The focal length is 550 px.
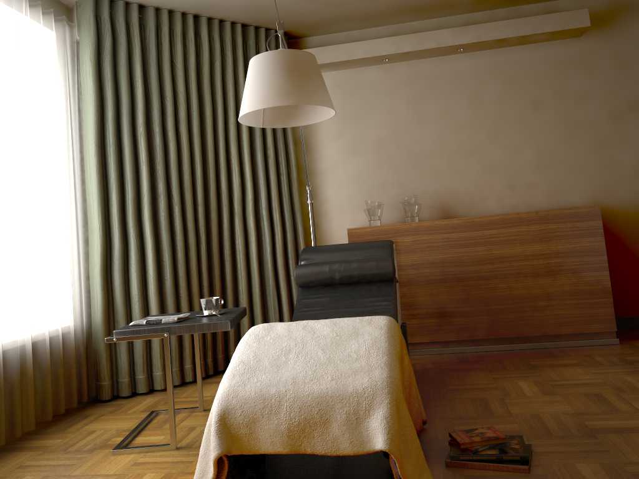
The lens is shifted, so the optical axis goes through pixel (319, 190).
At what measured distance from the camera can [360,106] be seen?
14.3 feet

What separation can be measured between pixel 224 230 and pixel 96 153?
3.26ft

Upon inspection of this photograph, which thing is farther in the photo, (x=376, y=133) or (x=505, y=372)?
(x=376, y=133)

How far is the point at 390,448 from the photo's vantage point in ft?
5.28

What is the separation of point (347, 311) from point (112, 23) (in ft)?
7.68

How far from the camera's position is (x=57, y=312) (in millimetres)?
2971

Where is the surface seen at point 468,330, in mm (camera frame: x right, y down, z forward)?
(994, 942, 3682)

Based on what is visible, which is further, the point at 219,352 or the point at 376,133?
the point at 376,133

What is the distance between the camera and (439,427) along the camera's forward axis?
7.67 feet

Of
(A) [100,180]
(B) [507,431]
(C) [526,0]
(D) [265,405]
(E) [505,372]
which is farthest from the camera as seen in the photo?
(C) [526,0]

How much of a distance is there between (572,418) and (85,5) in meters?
3.44

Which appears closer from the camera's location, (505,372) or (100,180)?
(505,372)

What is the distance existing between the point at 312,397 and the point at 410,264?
213 cm

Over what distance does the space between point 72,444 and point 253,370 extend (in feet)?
4.08

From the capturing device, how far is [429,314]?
3.73 metres

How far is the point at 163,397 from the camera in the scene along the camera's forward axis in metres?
3.22

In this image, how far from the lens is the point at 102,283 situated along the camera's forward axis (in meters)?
3.27

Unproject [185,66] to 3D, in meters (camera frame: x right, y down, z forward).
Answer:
(-0.93, -0.85, 3.81)

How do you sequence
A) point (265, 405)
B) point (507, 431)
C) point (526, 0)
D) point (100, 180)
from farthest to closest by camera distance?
point (526, 0), point (100, 180), point (507, 431), point (265, 405)

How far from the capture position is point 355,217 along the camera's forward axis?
4301 millimetres

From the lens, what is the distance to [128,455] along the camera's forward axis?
2.33 m

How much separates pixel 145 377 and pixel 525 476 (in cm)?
229

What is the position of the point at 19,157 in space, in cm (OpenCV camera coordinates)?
(-153, -17, 281)
